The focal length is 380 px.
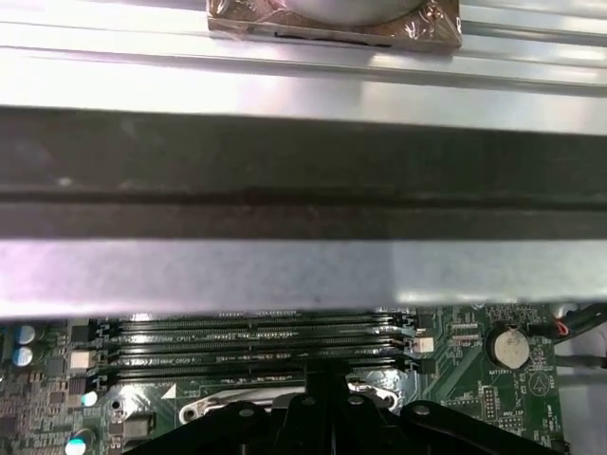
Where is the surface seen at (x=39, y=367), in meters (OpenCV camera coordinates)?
(-0.114, 0.059, 0.162)

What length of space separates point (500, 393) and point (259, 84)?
0.710 ft

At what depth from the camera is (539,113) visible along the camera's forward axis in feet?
0.822

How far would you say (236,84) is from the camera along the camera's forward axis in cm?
22.1

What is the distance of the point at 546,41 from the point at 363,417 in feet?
0.942

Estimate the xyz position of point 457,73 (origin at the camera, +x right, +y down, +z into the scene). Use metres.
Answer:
(0.102, -0.103, 0.243)

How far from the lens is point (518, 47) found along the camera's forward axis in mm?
255

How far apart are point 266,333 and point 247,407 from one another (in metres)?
0.069

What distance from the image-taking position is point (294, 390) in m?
0.175

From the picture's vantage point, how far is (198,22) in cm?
22.2

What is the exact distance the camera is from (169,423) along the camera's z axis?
0.548 feet

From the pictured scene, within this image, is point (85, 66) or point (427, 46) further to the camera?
point (427, 46)

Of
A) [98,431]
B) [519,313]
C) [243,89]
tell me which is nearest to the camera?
[98,431]

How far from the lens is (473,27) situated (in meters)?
0.251

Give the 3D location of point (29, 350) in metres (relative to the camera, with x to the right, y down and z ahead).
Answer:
(-0.113, 0.050, 0.155)

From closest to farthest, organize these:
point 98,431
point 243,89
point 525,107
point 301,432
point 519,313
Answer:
point 301,432 → point 98,431 → point 519,313 → point 243,89 → point 525,107

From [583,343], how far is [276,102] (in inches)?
9.15

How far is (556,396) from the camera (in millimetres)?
198

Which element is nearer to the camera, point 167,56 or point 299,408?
point 299,408

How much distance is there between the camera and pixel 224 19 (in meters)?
0.215

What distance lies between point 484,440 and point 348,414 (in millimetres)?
35

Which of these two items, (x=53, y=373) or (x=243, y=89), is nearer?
(x=53, y=373)

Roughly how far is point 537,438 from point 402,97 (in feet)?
0.674
